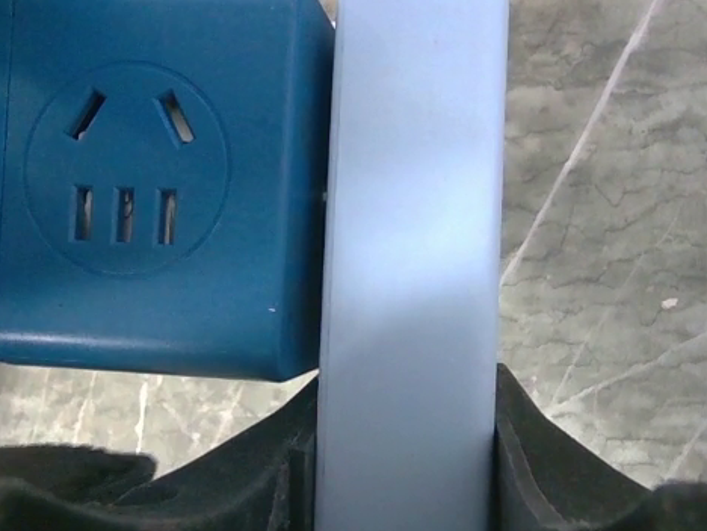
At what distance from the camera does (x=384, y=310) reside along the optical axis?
0.10m

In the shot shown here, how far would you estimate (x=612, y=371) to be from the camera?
190 millimetres

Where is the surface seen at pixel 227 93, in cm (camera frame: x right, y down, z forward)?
(-1.7, -2.4, 9.8)

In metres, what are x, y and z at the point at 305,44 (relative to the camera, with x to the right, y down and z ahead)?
(-0.007, -0.032, 0.098)

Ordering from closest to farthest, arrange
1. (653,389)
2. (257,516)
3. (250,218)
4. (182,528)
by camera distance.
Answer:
1. (182,528)
2. (257,516)
3. (250,218)
4. (653,389)

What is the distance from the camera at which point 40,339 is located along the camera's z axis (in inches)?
3.98

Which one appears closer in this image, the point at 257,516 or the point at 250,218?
the point at 257,516

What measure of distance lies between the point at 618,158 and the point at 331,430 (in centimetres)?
14.2

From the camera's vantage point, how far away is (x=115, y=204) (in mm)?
100

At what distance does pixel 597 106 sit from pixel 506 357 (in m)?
0.09

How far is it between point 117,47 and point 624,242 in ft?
0.49

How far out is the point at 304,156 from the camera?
9.8cm

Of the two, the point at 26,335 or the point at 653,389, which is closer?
the point at 26,335

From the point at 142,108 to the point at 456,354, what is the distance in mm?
58

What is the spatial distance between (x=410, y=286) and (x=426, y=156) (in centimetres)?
2.0

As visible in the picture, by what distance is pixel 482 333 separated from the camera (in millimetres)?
97

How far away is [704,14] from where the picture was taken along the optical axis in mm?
185

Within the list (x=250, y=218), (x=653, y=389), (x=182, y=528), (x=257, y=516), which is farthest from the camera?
(x=653, y=389)

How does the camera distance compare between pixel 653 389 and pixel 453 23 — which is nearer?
pixel 453 23

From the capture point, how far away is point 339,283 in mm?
99

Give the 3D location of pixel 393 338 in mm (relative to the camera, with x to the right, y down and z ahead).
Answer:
(6, 11, 98)

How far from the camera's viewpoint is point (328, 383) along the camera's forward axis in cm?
9.8

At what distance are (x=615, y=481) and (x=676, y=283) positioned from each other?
126 mm
